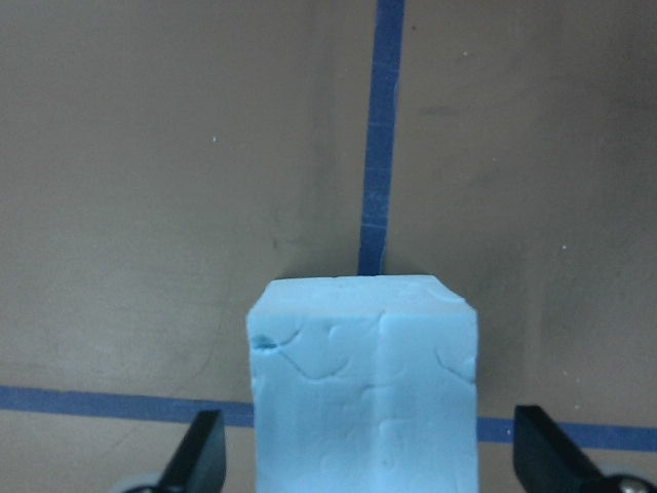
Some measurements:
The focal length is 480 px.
Query: What's the z-distance of the point at (263, 308) from the camera? No need to be exact. Don't use digits.
Result: Thirteen centimetres
Query: What's the z-distance of the point at (467, 149) from the camera? No need to be exact. Don't use digits.
Result: Seventeen centimetres
Query: What's the range from the camera to the point at (304, 427)? No need to be exact. Don't use digits.
Result: Twelve centimetres
Query: Checking: how far is the point at (76, 24) from my camera right now? No need to be exact. Don't use digits.
Result: Seventeen centimetres
Query: Depth estimate for the point at (258, 71), please. No need to be exact. Don't use digits.
Result: Seventeen centimetres
Query: Give me the depth of the point at (488, 209). No need to be exact. Don't use digits.
Result: Seventeen centimetres
Query: What is the depth value of the point at (95, 296)? No need to be exact. Don't use digits.
Result: Eighteen centimetres
Query: Give me the direct distance from the point at (95, 296) to the point at (488, 209). No need to be exact. Don't use digits.
Result: Fifteen centimetres
